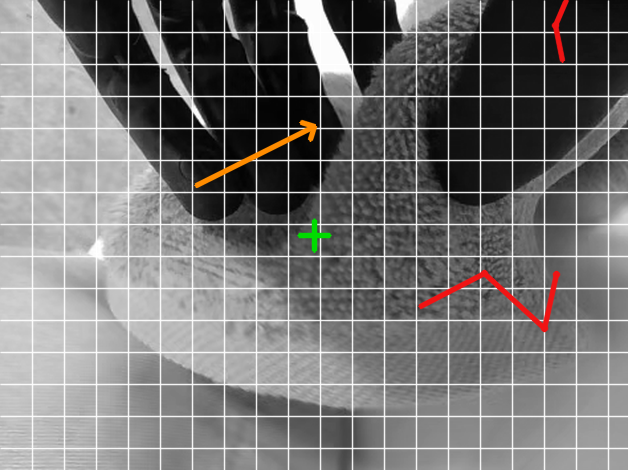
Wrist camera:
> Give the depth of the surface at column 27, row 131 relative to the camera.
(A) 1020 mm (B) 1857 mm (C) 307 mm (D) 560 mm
D
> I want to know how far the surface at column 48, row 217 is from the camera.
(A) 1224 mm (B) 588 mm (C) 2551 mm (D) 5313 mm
B
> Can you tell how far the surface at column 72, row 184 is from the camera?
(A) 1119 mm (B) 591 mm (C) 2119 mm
B
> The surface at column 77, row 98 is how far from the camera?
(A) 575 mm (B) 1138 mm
A
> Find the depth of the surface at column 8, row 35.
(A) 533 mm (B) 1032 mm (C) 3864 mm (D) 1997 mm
A
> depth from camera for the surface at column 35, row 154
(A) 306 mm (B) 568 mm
B
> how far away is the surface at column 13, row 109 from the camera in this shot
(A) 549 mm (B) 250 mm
A
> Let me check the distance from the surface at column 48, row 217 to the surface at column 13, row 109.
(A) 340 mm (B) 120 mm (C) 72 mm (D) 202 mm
B
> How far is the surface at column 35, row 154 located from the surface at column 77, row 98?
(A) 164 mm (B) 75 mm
B
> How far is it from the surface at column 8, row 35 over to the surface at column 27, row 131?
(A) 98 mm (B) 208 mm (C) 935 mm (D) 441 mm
A
